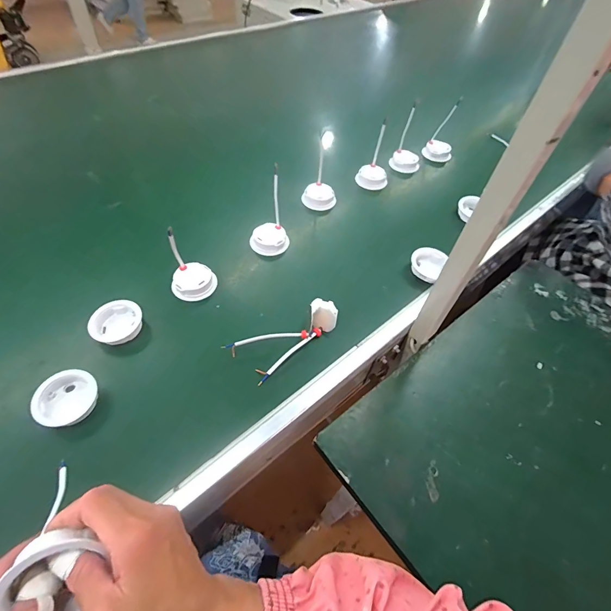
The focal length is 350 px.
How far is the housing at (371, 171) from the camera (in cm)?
78.6
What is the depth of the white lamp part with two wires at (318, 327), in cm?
52.9
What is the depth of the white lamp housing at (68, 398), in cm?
46.1
